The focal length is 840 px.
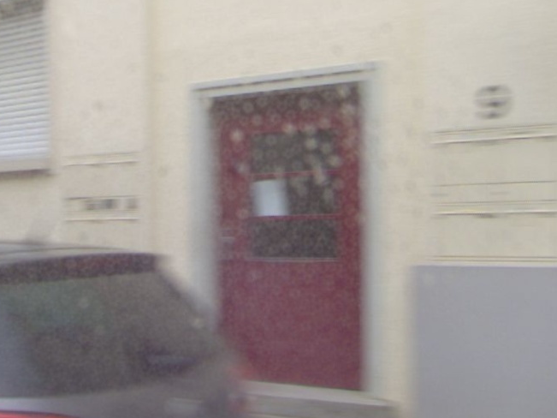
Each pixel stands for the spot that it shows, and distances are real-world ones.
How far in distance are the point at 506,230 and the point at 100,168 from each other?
3.19m

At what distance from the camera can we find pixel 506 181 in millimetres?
5470

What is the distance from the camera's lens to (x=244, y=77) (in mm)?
6370

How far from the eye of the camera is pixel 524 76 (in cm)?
544

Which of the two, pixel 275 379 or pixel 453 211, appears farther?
pixel 275 379

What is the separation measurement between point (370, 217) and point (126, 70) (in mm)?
2295

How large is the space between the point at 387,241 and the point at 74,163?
8.84 ft

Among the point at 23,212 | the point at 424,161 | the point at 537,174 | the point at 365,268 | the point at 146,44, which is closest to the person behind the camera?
the point at 537,174

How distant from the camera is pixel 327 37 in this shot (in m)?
6.08

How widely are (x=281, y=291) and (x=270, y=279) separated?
12 cm

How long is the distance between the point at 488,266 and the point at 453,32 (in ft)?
4.78

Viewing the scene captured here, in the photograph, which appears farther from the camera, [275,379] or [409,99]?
[275,379]

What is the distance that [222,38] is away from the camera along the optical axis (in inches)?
254

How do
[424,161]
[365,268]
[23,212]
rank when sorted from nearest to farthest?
1. [424,161]
2. [365,268]
3. [23,212]

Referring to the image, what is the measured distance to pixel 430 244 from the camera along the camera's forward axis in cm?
567

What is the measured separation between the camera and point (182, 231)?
21.6 ft

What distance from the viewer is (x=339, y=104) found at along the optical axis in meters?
6.25

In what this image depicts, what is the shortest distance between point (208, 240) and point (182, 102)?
106 centimetres

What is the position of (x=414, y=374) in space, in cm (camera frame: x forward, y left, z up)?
(571, -89, -106)

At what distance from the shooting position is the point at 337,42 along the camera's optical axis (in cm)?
609

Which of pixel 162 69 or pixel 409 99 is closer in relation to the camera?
pixel 409 99

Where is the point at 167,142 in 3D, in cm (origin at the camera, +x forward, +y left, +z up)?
(667, 90, 51)

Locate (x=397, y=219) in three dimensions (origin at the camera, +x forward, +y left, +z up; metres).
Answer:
(5.88, -0.79, -0.07)
